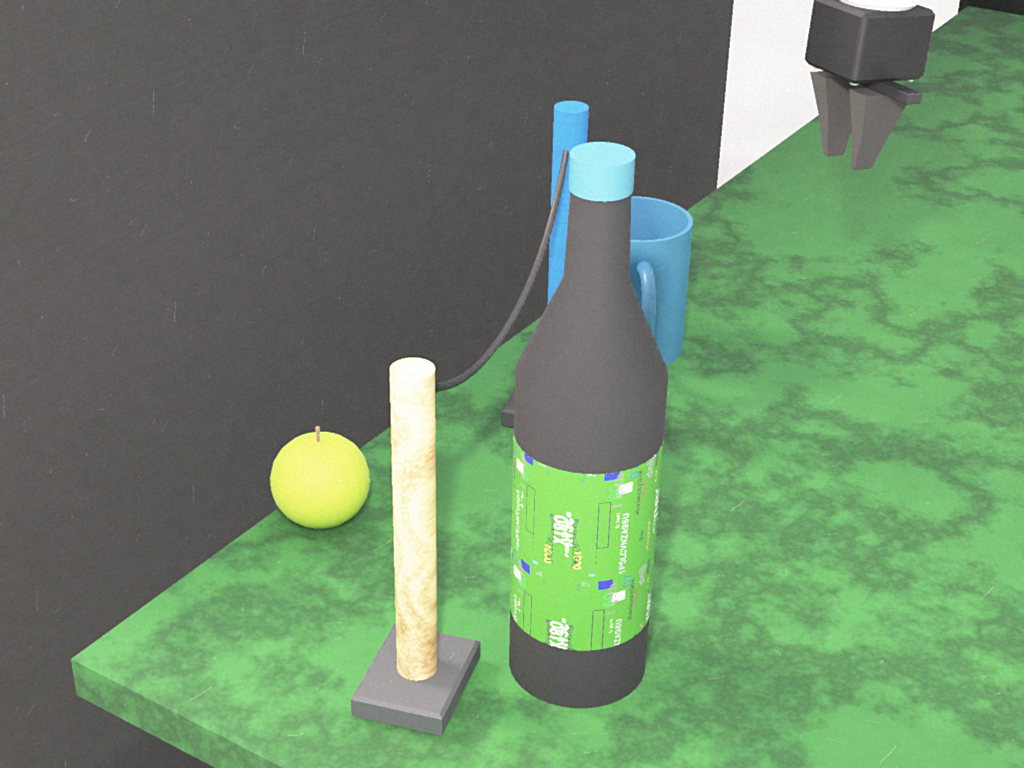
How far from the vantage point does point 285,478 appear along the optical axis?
0.943m

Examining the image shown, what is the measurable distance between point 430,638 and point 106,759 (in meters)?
0.756

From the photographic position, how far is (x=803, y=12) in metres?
4.057

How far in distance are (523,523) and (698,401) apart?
0.349m

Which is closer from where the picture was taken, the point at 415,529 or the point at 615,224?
the point at 615,224

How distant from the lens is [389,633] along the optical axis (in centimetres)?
86.3

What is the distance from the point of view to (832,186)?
4.794ft

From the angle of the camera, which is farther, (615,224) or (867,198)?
(867,198)

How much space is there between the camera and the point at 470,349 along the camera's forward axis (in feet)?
5.982

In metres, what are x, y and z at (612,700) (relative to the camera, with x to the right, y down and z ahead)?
(0.054, 0.170, 0.836)

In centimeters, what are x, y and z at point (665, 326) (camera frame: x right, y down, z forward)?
(11.2, -4.2, 113.9)

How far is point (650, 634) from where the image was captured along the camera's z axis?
34.95 inches

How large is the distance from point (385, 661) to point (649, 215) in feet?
1.519

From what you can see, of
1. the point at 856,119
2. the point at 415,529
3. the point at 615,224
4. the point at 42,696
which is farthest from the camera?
the point at 42,696

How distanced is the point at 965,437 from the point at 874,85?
315 millimetres

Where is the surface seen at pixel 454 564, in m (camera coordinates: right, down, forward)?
(-0.035, 0.109, 0.942)

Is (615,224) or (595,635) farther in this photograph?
(595,635)

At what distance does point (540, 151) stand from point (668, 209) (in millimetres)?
691

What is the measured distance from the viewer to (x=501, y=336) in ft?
2.938

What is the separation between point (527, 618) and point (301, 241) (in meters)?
0.744

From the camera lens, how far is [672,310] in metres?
1.137

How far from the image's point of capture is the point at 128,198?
1270mm

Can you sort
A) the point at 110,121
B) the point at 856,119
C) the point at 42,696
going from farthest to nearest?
1. the point at 42,696
2. the point at 110,121
3. the point at 856,119
